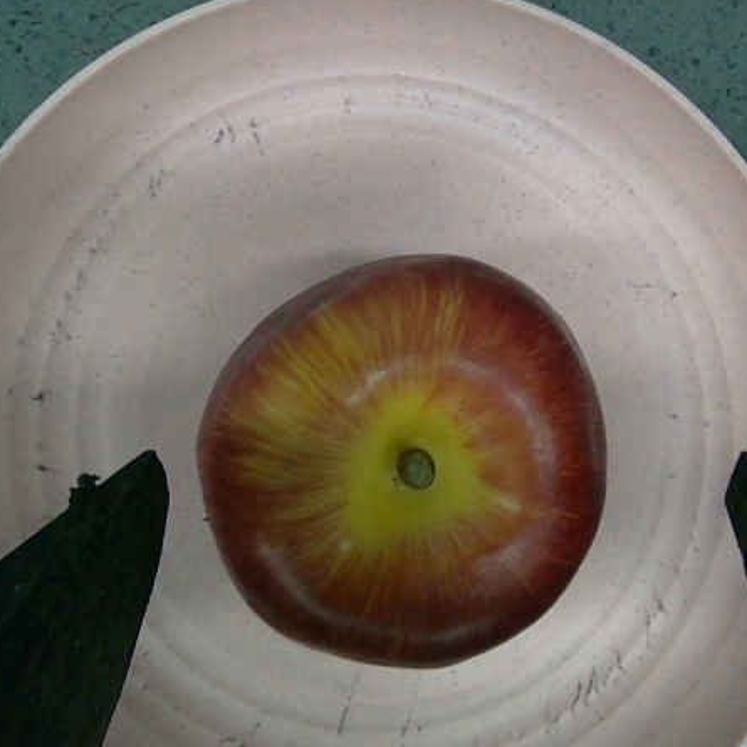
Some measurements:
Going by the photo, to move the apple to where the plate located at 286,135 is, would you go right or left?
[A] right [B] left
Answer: B
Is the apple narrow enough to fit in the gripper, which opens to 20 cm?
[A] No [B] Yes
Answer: B
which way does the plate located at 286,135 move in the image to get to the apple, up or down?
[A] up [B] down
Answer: B
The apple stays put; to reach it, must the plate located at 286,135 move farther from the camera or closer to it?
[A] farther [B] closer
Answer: B
